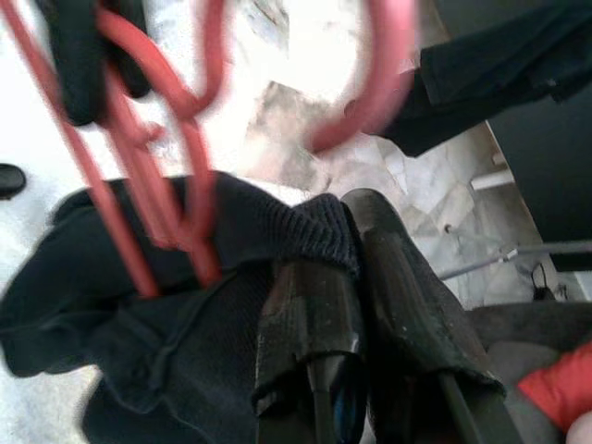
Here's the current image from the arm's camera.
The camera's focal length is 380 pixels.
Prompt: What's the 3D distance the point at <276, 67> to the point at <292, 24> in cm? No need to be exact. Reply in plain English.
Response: From the point at <276, 67> to the point at <292, 24> it is 16 centimetres.

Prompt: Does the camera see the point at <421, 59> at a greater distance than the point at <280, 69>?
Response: No

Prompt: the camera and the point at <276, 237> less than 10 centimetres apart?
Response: Yes

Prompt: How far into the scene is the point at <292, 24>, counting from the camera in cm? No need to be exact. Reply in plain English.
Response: The distance between the lens and the point at <292, 24> is 106 centimetres.

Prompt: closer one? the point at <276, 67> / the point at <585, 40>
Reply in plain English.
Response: Looking at the point at <276, 67> and the point at <585, 40>, the camera sits closer to the point at <585, 40>.

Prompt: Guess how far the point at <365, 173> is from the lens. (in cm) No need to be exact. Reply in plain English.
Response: From the lens, the point at <365, 173> is about 111 centimetres away.

